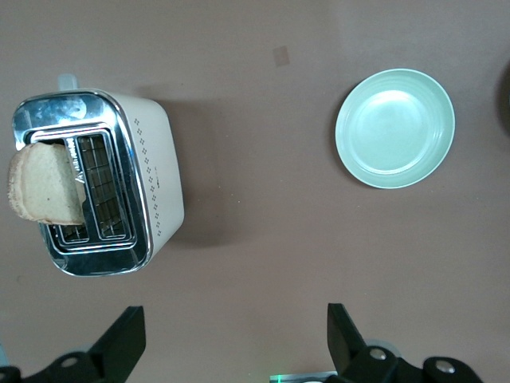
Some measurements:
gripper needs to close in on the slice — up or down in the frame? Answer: up
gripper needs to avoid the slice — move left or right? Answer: right
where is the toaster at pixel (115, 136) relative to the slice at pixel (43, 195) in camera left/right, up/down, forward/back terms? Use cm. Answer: 8.6 centimeters to the right, 7.3 centimeters up and 0.8 centimeters forward
